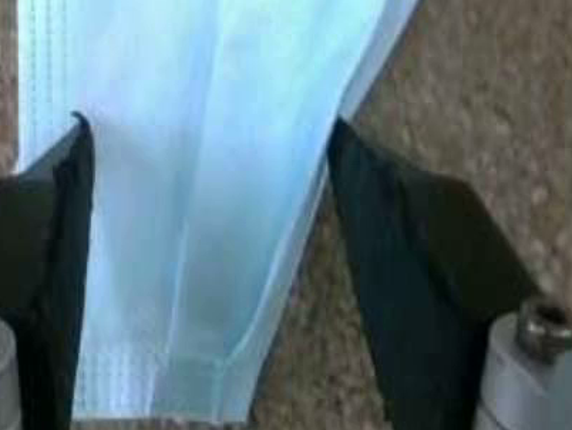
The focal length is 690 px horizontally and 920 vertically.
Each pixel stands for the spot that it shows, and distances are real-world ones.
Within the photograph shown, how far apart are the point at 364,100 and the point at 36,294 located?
0.075 metres

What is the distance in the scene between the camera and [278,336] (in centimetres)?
13.6

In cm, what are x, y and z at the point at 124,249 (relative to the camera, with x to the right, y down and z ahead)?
(-3.1, 0.5, 13.1)

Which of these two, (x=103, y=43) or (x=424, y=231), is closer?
(x=424, y=231)

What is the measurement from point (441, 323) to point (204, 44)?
0.060m

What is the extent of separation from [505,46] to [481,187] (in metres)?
0.020

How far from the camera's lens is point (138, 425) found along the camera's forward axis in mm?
136

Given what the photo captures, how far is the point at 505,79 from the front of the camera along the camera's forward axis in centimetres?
13.3

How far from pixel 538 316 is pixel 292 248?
0.056m

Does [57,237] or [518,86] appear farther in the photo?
[518,86]

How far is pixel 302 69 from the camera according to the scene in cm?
12.8

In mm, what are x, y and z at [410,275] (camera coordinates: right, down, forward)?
(17, 6, 98)

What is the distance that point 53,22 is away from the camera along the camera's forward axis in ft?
0.409

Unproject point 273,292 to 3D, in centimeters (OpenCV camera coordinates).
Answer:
(-0.3, 1.1, 13.4)

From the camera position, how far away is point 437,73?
13.5 centimetres

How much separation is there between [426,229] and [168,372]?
0.058 meters

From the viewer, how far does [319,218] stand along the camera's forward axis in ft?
0.452

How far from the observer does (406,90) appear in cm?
13.5

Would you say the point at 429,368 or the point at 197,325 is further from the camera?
the point at 197,325

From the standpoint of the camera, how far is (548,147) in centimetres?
13.0

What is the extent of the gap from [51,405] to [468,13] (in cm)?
9.4
